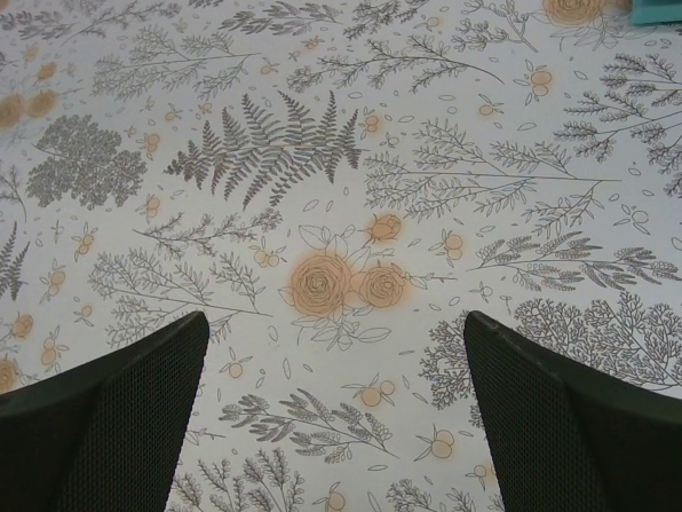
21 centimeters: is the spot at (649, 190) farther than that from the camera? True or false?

true

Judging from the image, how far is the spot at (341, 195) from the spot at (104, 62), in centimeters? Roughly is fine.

Best guess: 28 centimeters.

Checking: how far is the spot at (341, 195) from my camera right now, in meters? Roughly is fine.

0.31 meters from the camera.

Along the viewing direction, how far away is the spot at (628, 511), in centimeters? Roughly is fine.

Estimated at 7 centimeters.

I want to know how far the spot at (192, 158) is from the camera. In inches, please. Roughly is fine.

Its depth is about 14 inches.

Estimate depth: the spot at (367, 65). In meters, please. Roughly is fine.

Depth: 0.34 meters.

